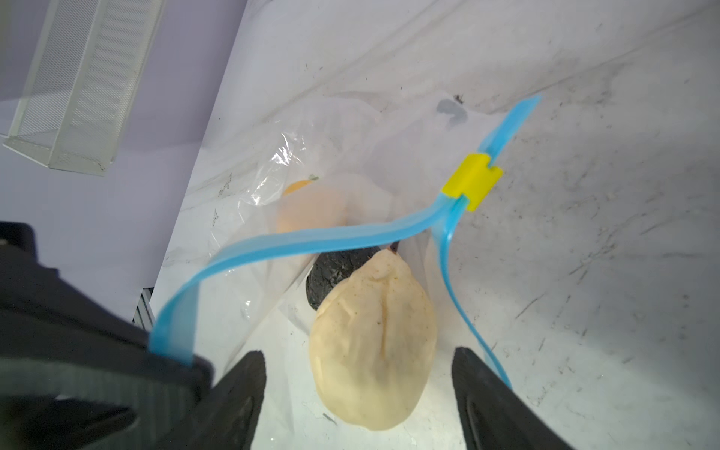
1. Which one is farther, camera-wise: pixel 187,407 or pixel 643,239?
Pixel 643,239
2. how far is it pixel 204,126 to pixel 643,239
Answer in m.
About 0.686m
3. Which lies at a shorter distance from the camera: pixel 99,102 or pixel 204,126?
Pixel 99,102
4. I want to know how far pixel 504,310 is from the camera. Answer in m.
About 0.156m
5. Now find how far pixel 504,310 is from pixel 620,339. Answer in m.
About 0.050m
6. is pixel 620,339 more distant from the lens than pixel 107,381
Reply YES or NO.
YES
